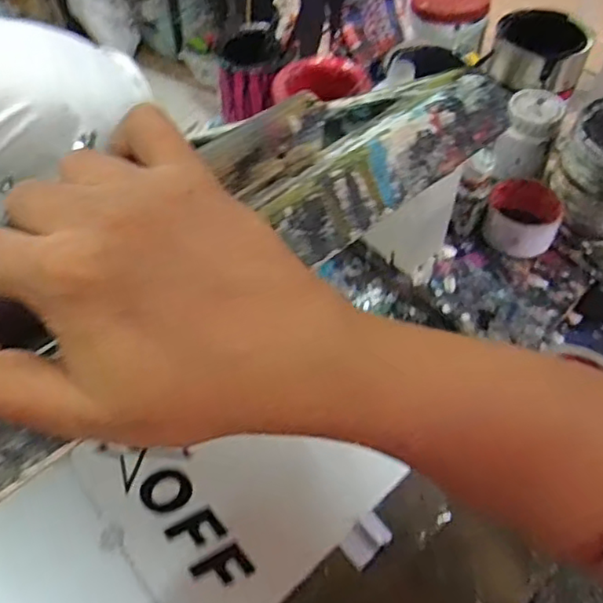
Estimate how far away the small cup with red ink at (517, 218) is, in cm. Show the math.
Edge pixels: (484, 218), (562, 218)
Physical size ≈ 8.7 cm
Apparent size = 562 − 484 = 78 px
Focal length ≈ 600 px
Distance from the camera = focal length × physical size / apparent size = 600 × 8.7 / 78 = 66.9 cm
